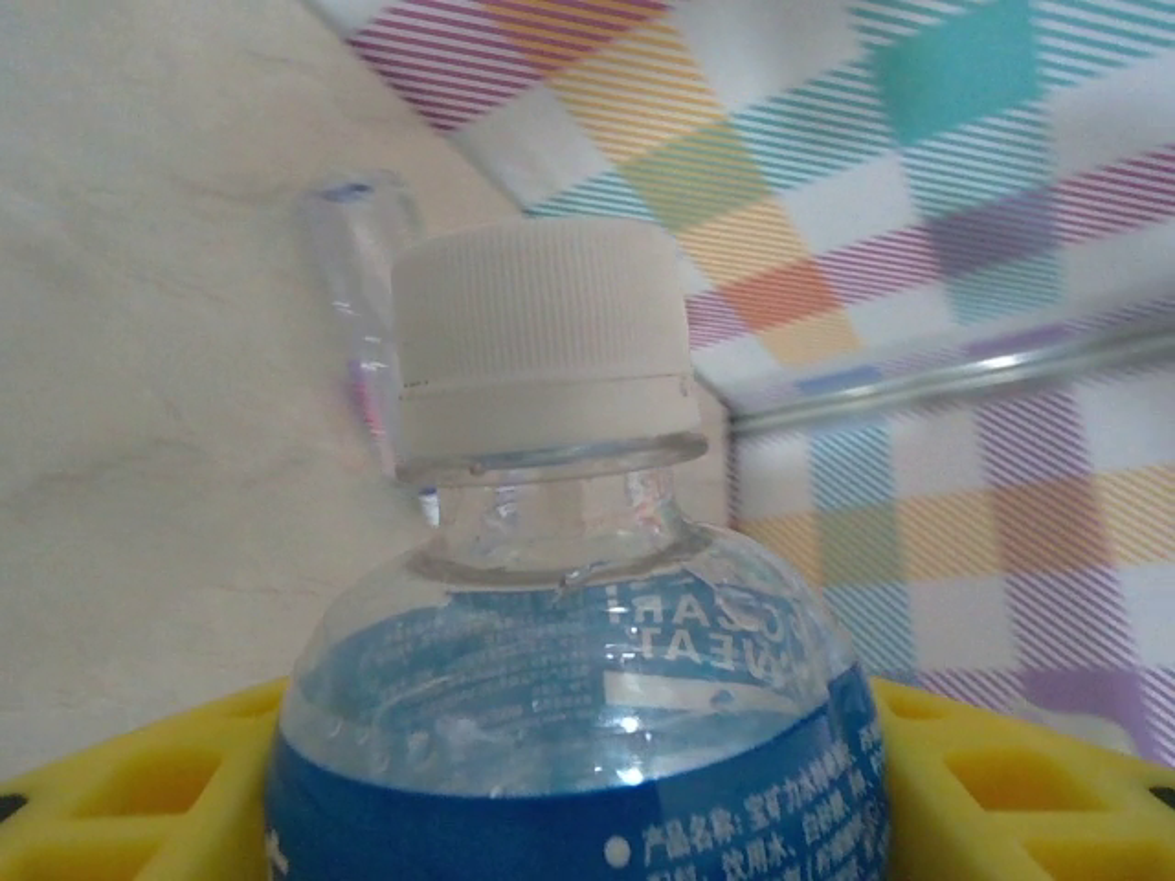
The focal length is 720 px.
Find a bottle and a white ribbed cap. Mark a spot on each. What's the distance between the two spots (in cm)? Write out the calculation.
Bottle: at (590, 687), depth: about 6.2 cm
White ribbed cap: at (544, 340), depth: about 7.6 cm
Offset across the image: about 3.2 cm
Depth offset = 7.6 - 6.2 = 1.4 cm
Distance = sqrt(offset across the image^2 + depth offset^2) = sqrt(3.2^2 + 1.4^2) = 3.5 cm
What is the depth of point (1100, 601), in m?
0.635
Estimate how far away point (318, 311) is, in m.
0.370
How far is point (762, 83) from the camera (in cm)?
44.8
